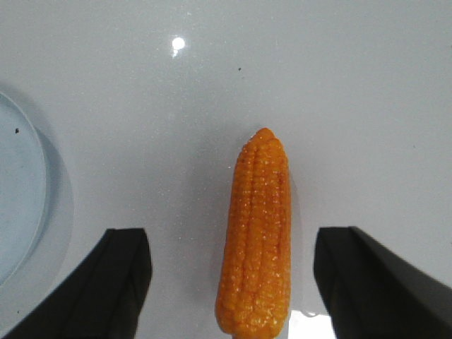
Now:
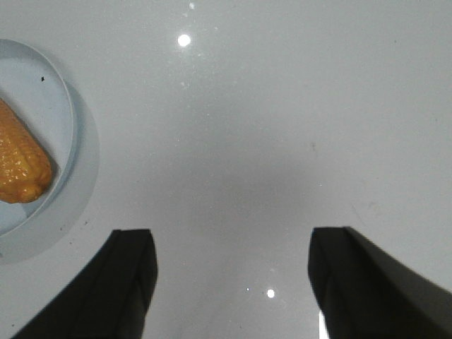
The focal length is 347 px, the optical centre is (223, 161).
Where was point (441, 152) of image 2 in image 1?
[450, 279]
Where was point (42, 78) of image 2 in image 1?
[16, 130]
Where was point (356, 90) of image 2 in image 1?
[366, 194]
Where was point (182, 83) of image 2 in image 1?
[176, 158]
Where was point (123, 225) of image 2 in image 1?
hidden
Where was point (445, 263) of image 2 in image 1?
out of view
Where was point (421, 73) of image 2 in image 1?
[438, 186]
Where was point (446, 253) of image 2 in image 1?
out of view
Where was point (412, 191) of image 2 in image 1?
hidden
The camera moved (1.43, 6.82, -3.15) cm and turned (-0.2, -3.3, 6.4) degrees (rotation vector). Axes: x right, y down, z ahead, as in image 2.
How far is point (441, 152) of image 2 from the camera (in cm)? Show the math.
In image 1: (450, 279)
Lens distortion: small
With the camera's turn undone = (450, 279) rotated by (0.2, 3.3, -6.4) degrees = (492, 254)
Shift in y = 254 - 152 = 102 px
Pixels from centre = 254 - 161 = 93 px
Depth = (focal length * move down - pixels from centre * move ahead) / shift = (347 * 6.82 - 93 * (-3.15)) / 102 = (2366.54 - (-292.95)) / 102 = 2659.49 / 102 = 26.1 cm
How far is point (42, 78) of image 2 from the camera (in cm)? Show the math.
In image 1: (16, 130)
Lens distortion: small
With the camera's turn undone = (16, 130) rotated by (0.2, 3.3, -6.4) degrees = (40, 151)
Shift in y = 151 - 78 = 73 px
Pixels from centre = 151 - 161 = -10 px
Depth = (focal length * move down - pixels from centre * move ahead) / shift = (347 * 6.82 - (-10) * (-3.15)) / 73 = (2366.54 - 31.5) / 73 = 2335.04 / 73 = 32.0 cm
